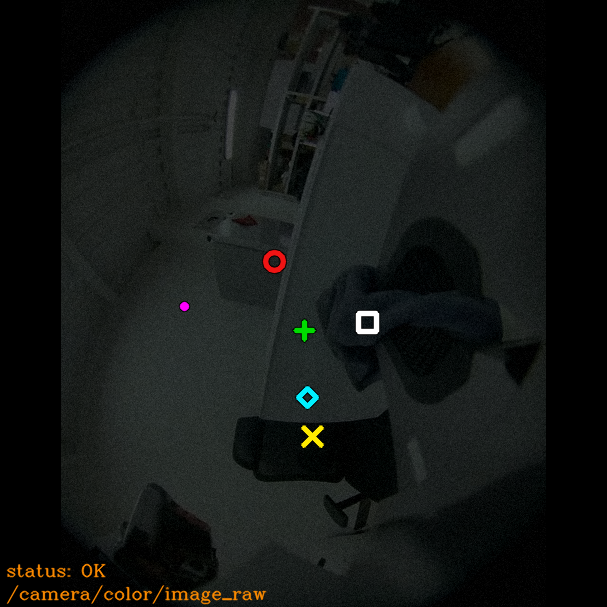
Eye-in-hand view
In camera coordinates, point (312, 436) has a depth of 0.726 m.
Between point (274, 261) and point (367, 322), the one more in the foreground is point (367, 322).
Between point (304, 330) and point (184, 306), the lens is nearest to point (304, 330).
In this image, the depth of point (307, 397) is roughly 0.175 m.
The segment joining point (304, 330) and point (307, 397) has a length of 0.114 m.
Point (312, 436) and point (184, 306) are 1.420 m apart.
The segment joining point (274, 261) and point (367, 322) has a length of 0.813 m.
